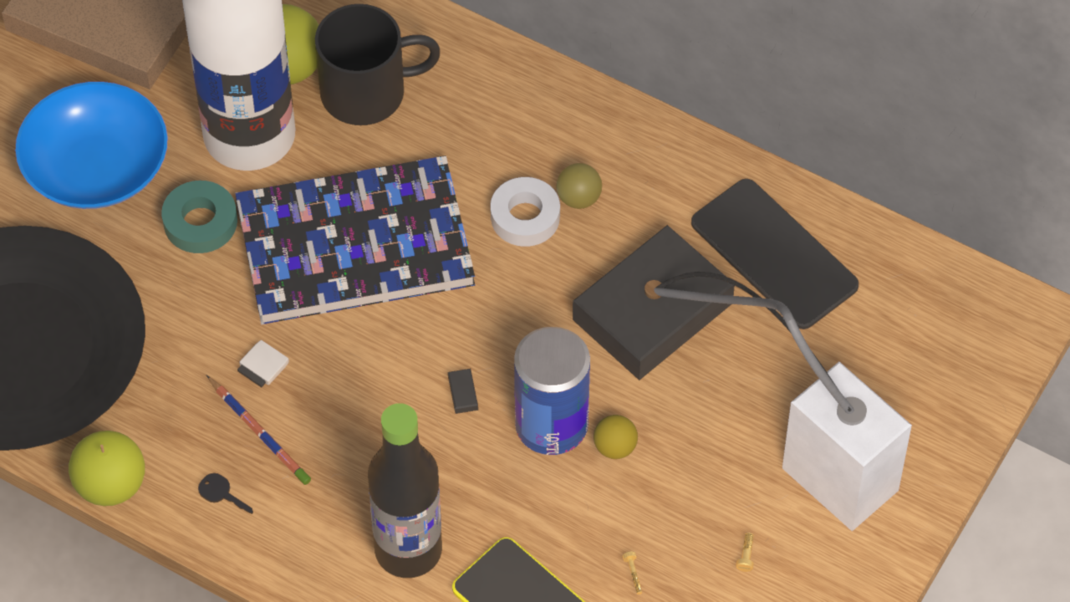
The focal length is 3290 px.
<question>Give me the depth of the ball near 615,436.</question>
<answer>Close to 2.92 meters.</answer>
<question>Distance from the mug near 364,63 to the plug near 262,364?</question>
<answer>0.35 meters or so.</answer>
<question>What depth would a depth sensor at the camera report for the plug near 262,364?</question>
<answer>Looks like 2.99 meters.</answer>
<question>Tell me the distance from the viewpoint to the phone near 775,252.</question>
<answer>Looks like 3.05 meters.</answer>
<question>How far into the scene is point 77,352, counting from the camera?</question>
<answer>Point 77,352 sits about 3.00 meters away.</answer>
